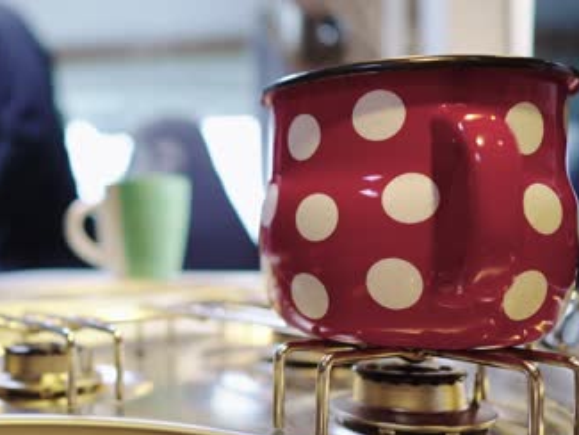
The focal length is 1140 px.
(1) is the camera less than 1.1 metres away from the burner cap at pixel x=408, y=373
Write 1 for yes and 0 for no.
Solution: 1
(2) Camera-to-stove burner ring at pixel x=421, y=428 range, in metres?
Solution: Looks like 0.493 metres.
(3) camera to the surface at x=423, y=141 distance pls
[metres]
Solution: About 0.481 metres.
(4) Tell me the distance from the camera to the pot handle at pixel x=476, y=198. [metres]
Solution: Maybe 0.475 metres.
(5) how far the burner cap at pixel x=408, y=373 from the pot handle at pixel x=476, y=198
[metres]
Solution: 0.093 metres or so.
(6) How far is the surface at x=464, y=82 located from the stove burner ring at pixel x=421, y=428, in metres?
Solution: Close to 0.150 metres.
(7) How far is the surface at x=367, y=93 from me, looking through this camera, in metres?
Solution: 0.491 metres.
